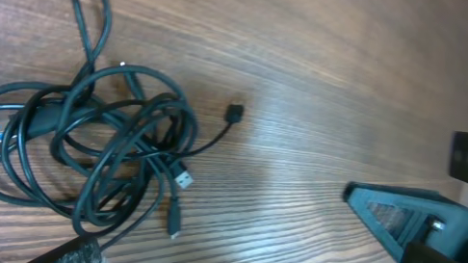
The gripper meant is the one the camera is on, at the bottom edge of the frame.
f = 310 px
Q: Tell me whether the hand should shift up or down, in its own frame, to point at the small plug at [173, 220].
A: Move down.
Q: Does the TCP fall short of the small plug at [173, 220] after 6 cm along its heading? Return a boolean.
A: true
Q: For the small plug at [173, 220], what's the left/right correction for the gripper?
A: Just about 6.6 cm left.
